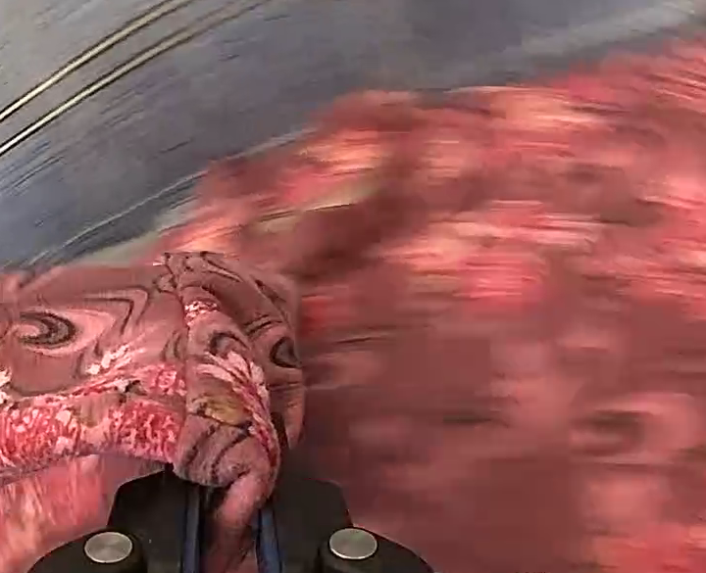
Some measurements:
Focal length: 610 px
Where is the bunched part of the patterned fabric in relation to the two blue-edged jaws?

The bunched fabric is pinched between the two jaws and rises above them.

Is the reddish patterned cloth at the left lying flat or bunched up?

Bunched up

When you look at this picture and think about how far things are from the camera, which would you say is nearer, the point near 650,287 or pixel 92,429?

pixel 92,429

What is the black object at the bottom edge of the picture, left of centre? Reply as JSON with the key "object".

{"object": "gripper"}

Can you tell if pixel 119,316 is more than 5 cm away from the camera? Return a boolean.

true

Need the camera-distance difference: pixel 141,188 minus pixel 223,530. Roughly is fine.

21 cm

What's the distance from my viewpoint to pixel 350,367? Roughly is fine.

17 cm

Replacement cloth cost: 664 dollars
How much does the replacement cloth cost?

The replacement cloth costs 664 dollars.

